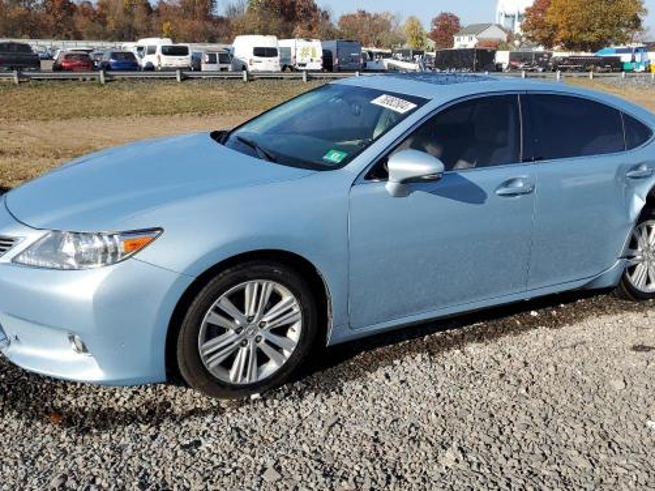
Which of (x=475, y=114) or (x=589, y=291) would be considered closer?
(x=475, y=114)

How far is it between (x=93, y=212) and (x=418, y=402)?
1.79 meters

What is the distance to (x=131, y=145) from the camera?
452 centimetres

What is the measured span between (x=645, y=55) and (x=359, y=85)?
259 feet

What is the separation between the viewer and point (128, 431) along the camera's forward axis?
127 inches

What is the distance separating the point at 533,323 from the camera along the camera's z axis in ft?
14.7

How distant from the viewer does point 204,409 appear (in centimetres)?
342

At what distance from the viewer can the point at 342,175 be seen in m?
3.59

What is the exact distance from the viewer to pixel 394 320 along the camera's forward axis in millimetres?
3838

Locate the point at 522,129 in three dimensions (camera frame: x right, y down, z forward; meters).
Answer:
(1.18, -0.70, 4.20)

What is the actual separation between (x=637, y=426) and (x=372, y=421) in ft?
4.15

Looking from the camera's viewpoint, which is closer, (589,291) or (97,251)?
(97,251)

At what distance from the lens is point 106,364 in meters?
3.20

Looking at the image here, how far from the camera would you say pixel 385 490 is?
9.31 ft

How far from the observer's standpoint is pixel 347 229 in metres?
3.52

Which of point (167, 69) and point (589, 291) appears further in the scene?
point (167, 69)

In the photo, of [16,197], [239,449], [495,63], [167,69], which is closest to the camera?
[239,449]

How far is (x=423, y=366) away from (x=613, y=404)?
0.99m

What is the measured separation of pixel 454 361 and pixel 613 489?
121cm

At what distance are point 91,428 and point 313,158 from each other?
5.65 feet

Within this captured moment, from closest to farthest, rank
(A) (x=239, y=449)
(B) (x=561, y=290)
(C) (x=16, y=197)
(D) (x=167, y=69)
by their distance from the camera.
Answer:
(A) (x=239, y=449), (C) (x=16, y=197), (B) (x=561, y=290), (D) (x=167, y=69)

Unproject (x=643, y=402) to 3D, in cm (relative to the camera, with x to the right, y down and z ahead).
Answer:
(161, 80, 354)

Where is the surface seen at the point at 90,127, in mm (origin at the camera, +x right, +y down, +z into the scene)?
(-6518, -3264, 19742)
